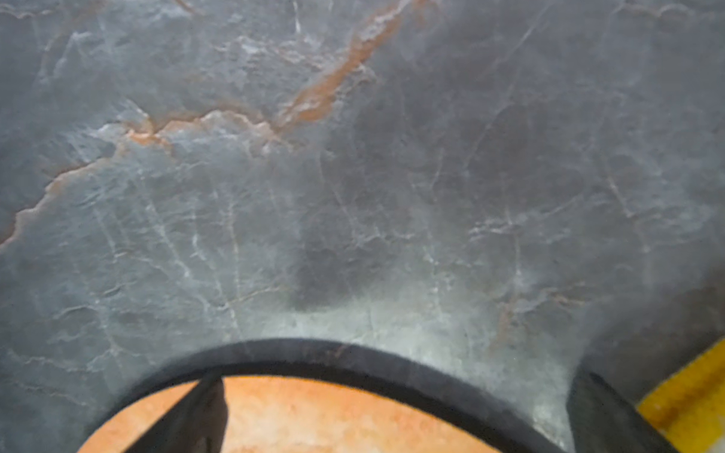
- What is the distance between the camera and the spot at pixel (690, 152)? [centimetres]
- around 7.5 centimetres
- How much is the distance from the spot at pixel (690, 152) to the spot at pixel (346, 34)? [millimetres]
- around 76 millimetres
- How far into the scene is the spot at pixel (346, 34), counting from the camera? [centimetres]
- around 8.7 centimetres
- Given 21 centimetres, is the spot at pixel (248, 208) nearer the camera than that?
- yes
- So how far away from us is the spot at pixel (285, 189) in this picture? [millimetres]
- around 103 millimetres
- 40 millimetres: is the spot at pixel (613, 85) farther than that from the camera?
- yes
